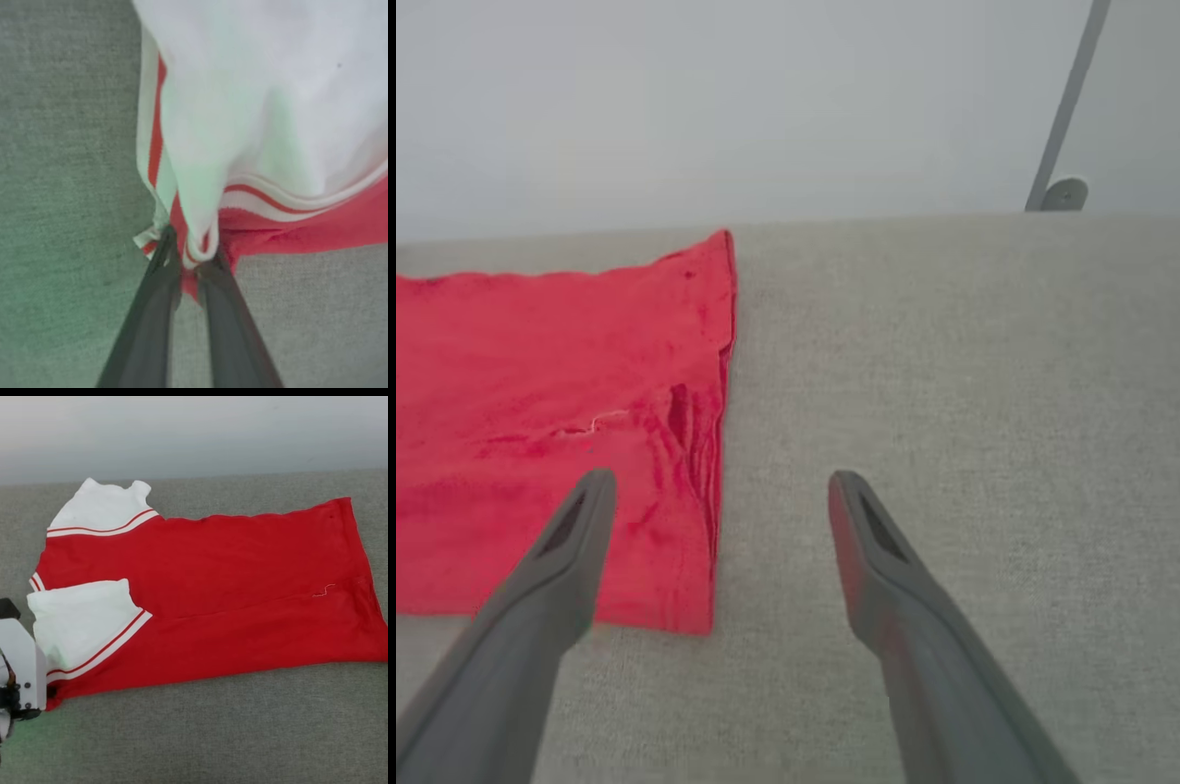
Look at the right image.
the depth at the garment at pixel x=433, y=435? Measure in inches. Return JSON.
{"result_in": 10.4}
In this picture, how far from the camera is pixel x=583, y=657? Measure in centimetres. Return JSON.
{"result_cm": 20.3}
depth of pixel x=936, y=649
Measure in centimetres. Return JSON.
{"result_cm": 7.3}
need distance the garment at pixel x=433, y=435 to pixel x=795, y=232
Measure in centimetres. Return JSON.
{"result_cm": 26.7}
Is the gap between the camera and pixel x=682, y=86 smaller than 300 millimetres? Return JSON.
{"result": false}
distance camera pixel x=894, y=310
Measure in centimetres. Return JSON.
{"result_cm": 32.6}
